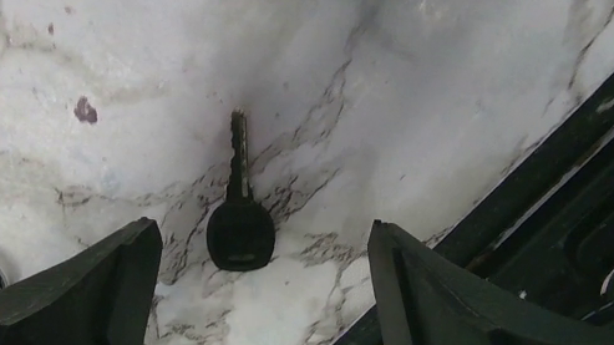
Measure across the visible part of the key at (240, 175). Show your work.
Actual size ≈ 6.2 cm
Endpoints: (240, 111), (240, 270)
Size in pixels = 270 - 111 = 159 px
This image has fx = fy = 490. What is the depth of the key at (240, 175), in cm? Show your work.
Depth = focal length · actual size / size in pixels = 490 · 6.2 / 159 = 19.1 cm
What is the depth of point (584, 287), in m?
0.218
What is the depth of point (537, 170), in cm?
20.3
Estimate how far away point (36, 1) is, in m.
0.166
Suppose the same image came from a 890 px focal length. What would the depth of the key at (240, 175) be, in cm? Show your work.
Depth = focal length · actual size / size in pixels = 890 · 6.2 / 159 = 34.7 cm
